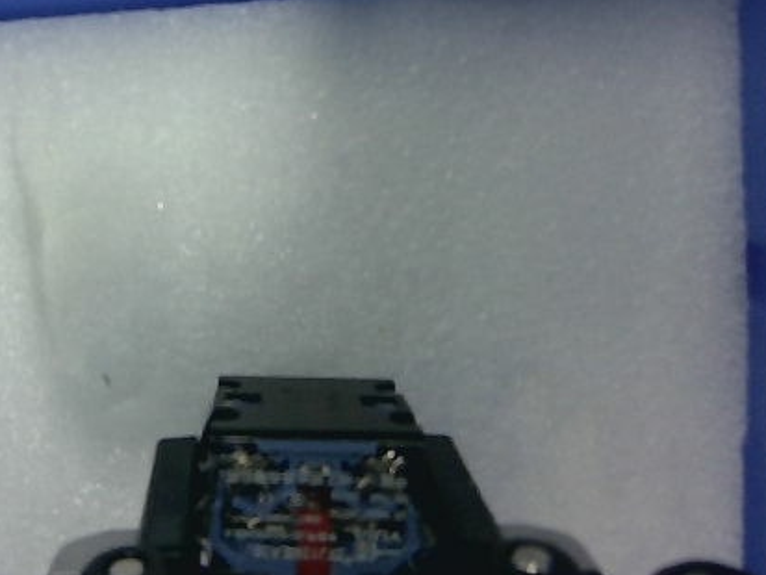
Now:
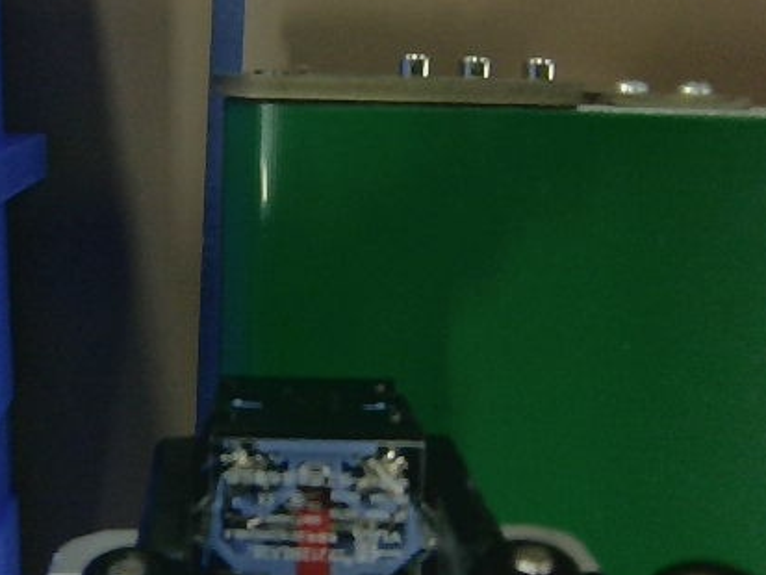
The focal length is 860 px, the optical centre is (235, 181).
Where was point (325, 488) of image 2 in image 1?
moved
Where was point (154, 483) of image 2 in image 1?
on the gripper
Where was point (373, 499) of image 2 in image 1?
moved
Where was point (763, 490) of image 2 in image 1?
out of view
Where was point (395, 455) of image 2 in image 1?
moved
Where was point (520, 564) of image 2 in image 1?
on the gripper
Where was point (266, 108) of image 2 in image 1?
out of view
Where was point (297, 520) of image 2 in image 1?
moved
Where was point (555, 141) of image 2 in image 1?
out of view
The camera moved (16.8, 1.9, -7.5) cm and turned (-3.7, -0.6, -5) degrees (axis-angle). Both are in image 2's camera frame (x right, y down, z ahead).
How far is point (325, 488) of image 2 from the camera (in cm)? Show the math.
In image 1: it moved, so can't triangulate
Estimated depth: about 13.8 cm
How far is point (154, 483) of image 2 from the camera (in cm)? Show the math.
In image 1: it moves with the camera, so can't triangulate
Estimated depth: about 14.0 cm
